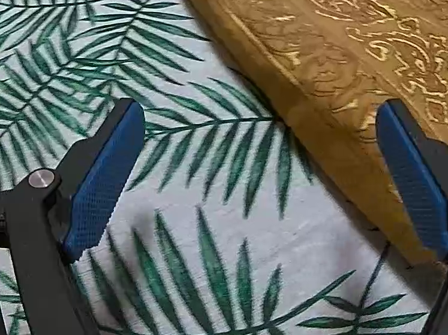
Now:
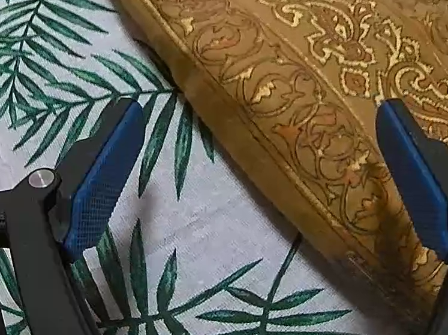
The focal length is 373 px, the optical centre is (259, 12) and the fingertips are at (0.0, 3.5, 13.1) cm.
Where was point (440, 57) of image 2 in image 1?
out of view
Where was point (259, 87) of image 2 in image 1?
[365, 116]
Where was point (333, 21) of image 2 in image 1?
[413, 56]
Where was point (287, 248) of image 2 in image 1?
[377, 259]
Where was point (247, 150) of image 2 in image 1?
[351, 172]
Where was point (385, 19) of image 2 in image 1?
out of view
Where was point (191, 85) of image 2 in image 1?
[296, 114]
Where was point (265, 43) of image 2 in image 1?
[364, 76]
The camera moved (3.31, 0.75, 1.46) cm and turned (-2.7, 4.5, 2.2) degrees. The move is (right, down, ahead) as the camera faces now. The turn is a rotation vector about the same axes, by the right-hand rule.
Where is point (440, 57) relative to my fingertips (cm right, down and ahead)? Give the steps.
Same point in image 1: out of view, so can't triangulate
Depth by eye ≈ 17.7 cm
Right of the camera ≈ 9.4 cm
Down from the camera ≈ 2.3 cm
Offset = (right, down, depth) - fingertips = (9.4, 2.3, 17.7) - (0.0, 3.5, 13.1) = (9.4, -1.2, 4.6) cm
Between the fingers? no
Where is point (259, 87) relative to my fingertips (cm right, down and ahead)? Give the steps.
Same point in image 1: (365, 116)
Lens distortion: too large to triangulate
Depth by eye ≈ 13.8 cm
Right of the camera = (x - centre x) · depth / focal length = (259 - 259) · 13.8 / 373 = 0.0 cm
Down from the camera = (y - centre y) · depth / focal length = (87 - 12) · 13.8 / 373 = 2.8 cm
Offset = (right, down, depth) - fingertips = (0.0, 2.8, 13.8) - (0.0, 3.5, 13.1) = (0.0, -0.7, 0.7) cm
Between the fingers? maybe
